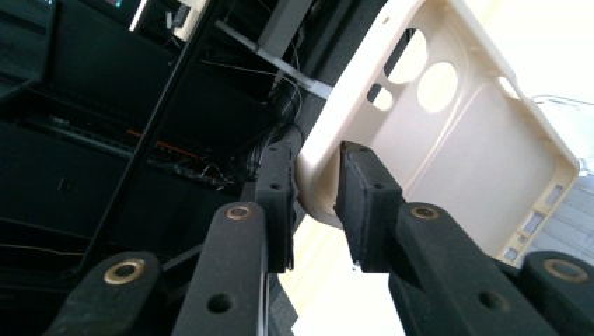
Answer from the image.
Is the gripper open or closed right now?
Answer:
The gripper is closed on the edge of the phone case.
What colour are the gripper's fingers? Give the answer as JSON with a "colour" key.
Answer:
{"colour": "black"}
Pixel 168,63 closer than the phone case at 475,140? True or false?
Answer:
false
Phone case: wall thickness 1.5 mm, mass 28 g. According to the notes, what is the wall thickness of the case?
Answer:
1.5 mm
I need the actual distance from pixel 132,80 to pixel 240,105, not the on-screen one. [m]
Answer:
The distance from pixel 132,80 to pixel 240,105 is 0.48 m.
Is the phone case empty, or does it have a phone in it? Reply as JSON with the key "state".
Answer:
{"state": "empty"}
